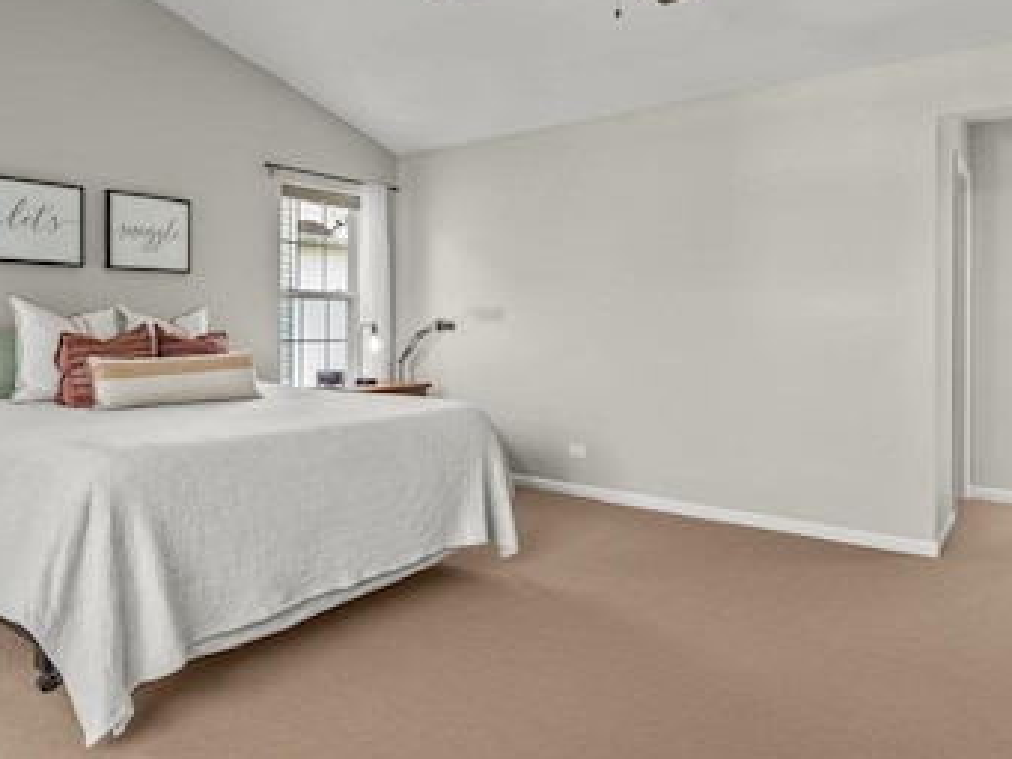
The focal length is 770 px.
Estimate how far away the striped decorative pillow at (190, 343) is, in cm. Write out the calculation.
Endpoints: (152, 343), (229, 343)
True span ≈ 37.5 cm
Span in pixels = 229 − 152 = 77 px
Depth = focal length × true span / span in pixels = 770 × 37.5 / 77 = 375.0 cm
